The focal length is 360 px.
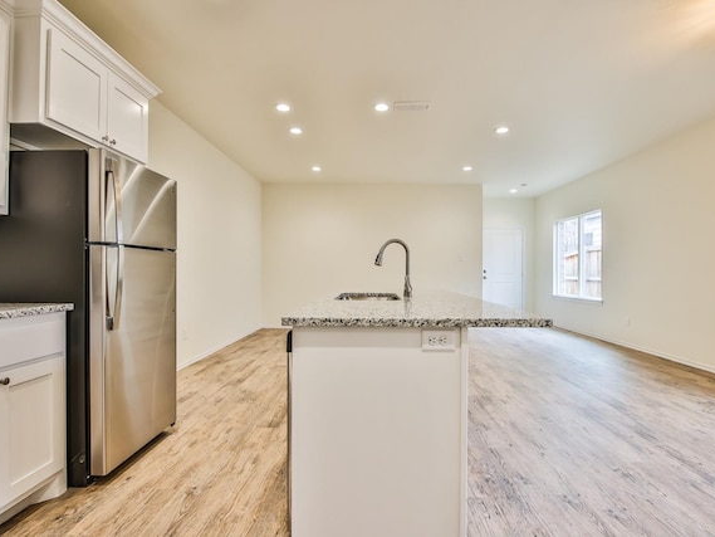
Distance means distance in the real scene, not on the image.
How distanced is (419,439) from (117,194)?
184 cm

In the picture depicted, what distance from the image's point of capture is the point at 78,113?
6.36 feet

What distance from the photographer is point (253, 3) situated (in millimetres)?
2099

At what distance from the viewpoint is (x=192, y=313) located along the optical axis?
4.07 m

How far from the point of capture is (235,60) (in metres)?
2.68

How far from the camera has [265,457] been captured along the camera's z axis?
210 centimetres

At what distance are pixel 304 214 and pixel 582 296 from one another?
4943mm

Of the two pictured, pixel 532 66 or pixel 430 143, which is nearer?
pixel 532 66

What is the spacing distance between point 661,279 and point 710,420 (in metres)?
2.30

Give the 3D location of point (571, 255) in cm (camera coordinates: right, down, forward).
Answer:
(379, -22, 631)

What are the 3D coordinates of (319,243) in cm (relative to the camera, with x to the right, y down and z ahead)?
(-66, -45, 650)

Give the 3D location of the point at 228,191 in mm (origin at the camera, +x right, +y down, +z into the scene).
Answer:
(-1777, -1058, 5043)

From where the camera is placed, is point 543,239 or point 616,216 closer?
point 616,216

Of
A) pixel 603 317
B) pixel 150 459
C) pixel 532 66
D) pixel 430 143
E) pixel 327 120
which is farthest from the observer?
pixel 603 317

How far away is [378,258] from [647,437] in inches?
82.2

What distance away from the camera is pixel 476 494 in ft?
5.72

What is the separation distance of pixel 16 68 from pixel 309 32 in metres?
1.55

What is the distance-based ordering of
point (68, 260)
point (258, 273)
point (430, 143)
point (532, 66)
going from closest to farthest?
point (68, 260)
point (532, 66)
point (430, 143)
point (258, 273)

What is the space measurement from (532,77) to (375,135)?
1.75 m

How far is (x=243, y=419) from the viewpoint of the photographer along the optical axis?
8.56ft

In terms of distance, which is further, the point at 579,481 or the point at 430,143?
the point at 430,143

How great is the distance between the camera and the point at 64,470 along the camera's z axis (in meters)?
1.79

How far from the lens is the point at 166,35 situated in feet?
7.90
